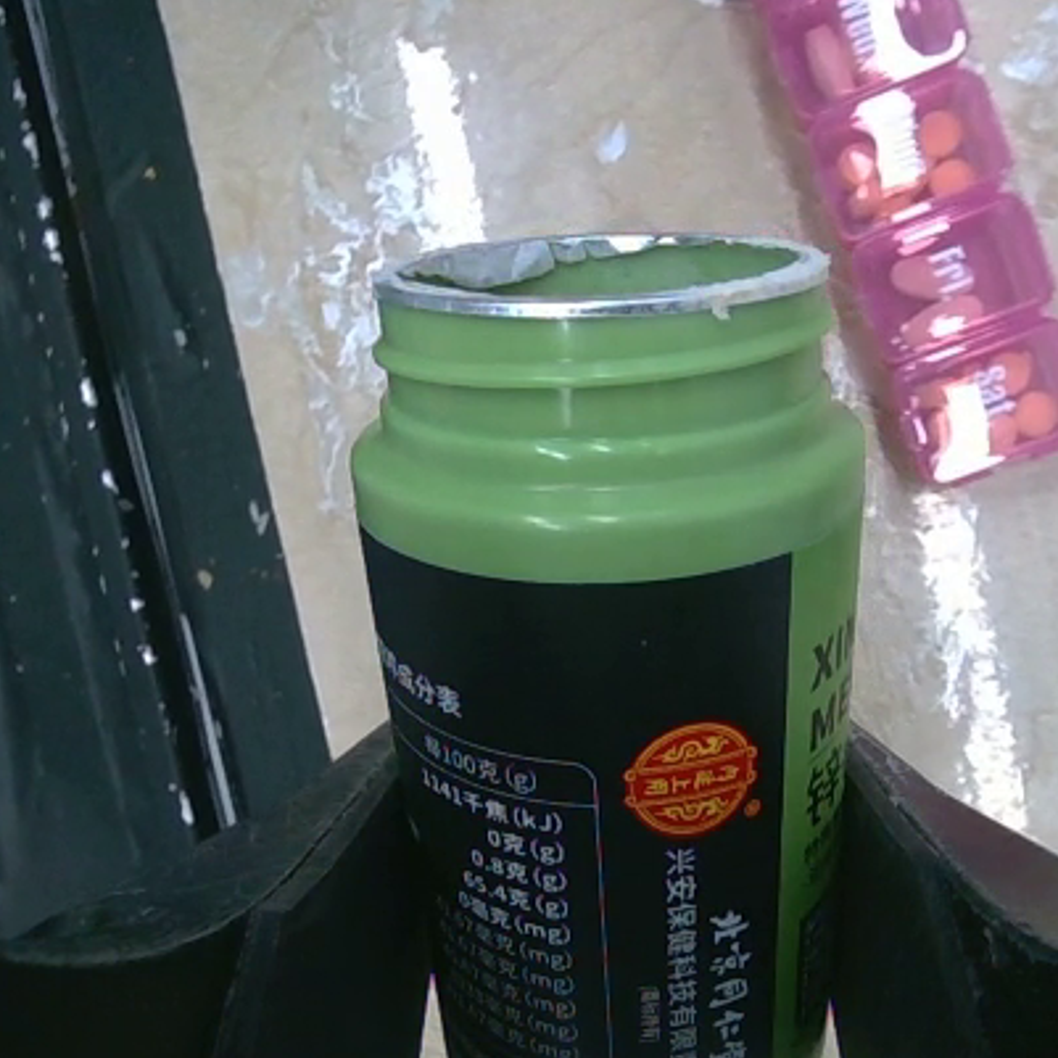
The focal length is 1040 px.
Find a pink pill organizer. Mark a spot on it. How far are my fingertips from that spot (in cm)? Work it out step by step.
Where the fingertips would meet: at (631, 729), depth ~ 14.9 cm
Pink pill organizer: at (869, 35), depth ~ 22.4 cm
Forward = object depth - fingertip depth = 22.4 - 14.9 = 7.5 cm
Right of the fingertips ~ 5.1 cm
Down from the fingertips ~ -14.2 cm
Total distance = sqrt(forward**2 + right**2 + down**2) = sqrt(7.5**2 + 5.1**2 + (-14.2)**2) = 16.8 cm
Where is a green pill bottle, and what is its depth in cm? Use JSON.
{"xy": [610, 463], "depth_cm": 8.1}
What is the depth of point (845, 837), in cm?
12.4
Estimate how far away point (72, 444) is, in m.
0.274
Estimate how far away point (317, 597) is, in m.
0.271
